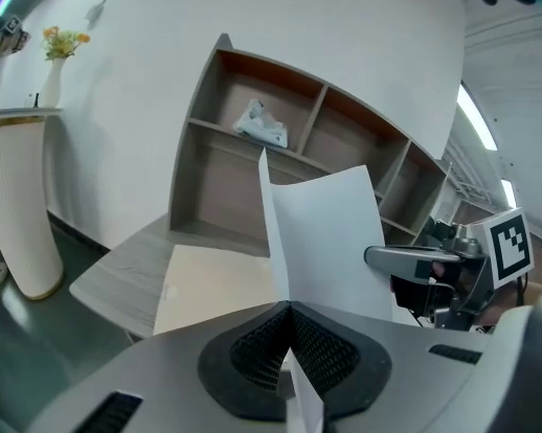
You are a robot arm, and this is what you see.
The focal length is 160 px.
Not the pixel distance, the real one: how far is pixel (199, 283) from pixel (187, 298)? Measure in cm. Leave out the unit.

4.7

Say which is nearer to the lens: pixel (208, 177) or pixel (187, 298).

pixel (187, 298)

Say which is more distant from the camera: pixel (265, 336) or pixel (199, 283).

pixel (199, 283)

